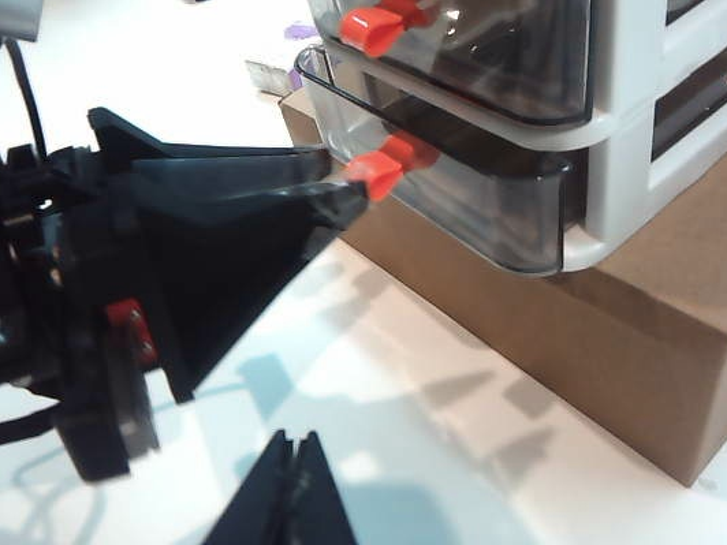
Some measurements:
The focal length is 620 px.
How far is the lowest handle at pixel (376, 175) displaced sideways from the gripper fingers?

1.3 cm right.

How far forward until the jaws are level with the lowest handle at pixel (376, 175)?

12.9 cm.

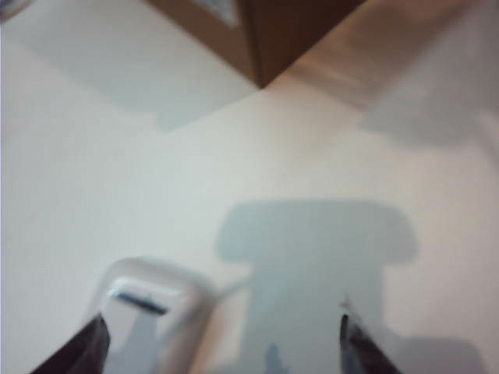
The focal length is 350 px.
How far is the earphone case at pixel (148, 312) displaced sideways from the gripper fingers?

3.2 cm left.

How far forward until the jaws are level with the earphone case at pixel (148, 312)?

3.0 cm.

